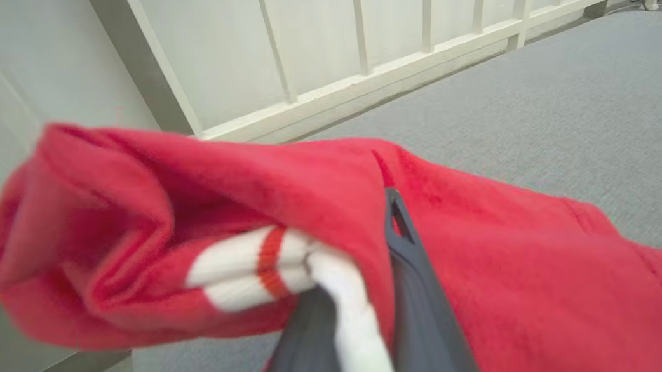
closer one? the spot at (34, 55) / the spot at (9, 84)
The spot at (9, 84).
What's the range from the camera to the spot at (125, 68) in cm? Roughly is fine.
65 cm.
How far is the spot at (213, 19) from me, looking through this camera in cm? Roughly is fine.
65 cm.
